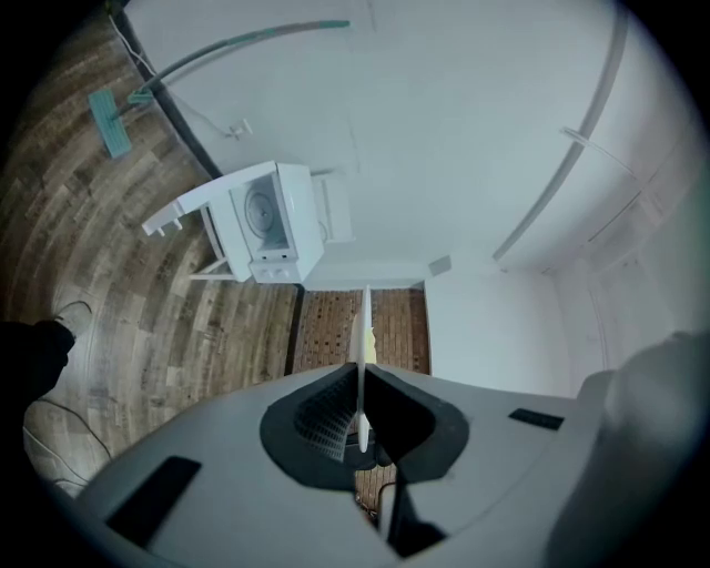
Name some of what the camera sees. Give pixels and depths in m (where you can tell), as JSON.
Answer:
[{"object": "microwave", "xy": [266, 222], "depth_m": 0.709}, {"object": "plate", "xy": [363, 333]}]

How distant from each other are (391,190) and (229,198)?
0.813 metres

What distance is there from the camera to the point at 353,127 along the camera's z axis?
577 mm

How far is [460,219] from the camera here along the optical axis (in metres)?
1.026

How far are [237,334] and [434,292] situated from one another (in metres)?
1.676

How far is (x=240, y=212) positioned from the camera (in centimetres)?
56.1

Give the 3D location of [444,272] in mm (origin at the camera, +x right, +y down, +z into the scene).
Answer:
(809, -96, 1440)

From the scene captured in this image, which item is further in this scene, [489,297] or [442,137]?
[489,297]

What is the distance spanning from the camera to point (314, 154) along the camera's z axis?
2.295ft

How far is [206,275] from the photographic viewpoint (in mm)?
674

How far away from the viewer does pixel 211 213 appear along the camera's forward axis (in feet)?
1.521

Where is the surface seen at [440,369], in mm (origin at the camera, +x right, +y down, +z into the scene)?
(707, 735, 1225)

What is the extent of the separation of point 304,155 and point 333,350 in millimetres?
1556

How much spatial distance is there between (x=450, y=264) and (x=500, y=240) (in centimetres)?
49.8

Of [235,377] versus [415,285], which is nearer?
[235,377]

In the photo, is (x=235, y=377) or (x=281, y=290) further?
(x=281, y=290)

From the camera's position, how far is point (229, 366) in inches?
35.57

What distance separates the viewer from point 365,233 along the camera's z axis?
49.11 inches
